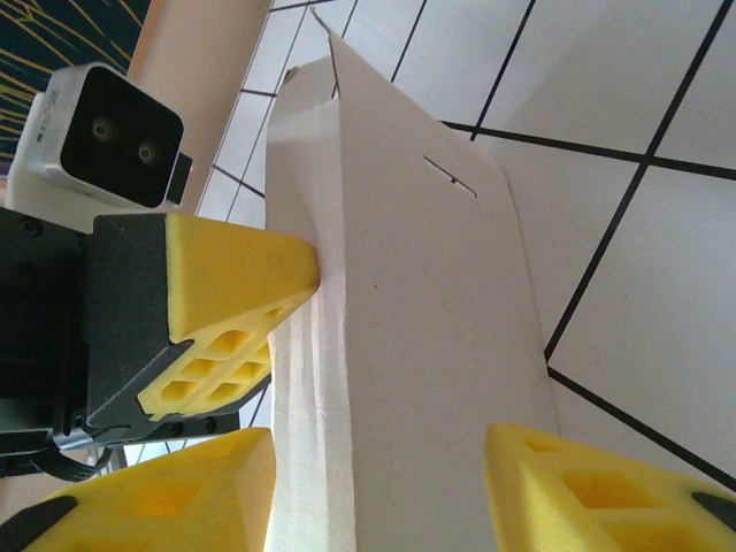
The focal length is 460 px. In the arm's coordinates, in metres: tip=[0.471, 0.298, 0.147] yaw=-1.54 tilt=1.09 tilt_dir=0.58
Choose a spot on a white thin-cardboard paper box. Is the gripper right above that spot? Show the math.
White thin-cardboard paper box: at (412, 350)
Going straight down, the gripper lands at: (616, 454)
Offset right in the image ≈ -0.011 m
Offset up in the image ≈ 0.027 m
Image right, in the arm's axes = (cos(yaw), sin(yaw)) = (cos(-1.54), sin(-1.54)) = (0.031, -1.000)
Image up, in the arm's axes = (-sin(yaw), cos(yaw)) = (1.000, 0.031)
Move = offset right * image right + offset up * image up = -0.011 * (0.031, -1.000) + 0.027 * (1.000, 0.031) = (0.027, 0.012) m
Goal = tip + move = (0.471, 0.298) + (0.027, 0.012) = (0.498, 0.310) m
Length of the move = sqrt(0.027^2 + 0.012^2) = 0.030 m
Lined up (within 0.02 m)? 0.030 >= 0.02, so no
